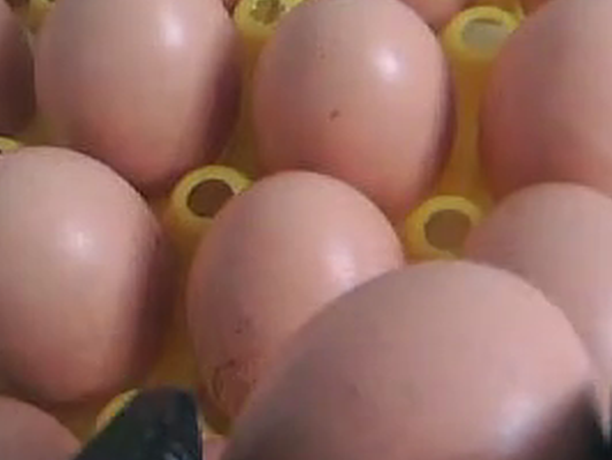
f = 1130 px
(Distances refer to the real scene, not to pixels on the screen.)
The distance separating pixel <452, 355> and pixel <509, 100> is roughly 87 mm.
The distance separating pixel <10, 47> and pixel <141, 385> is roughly 74 mm.
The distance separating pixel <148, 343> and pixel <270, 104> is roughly 46 mm.
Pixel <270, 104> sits 194 mm from the camera.
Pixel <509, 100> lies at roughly 188 mm from the camera.
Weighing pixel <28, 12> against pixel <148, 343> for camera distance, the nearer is pixel <148, 343>.
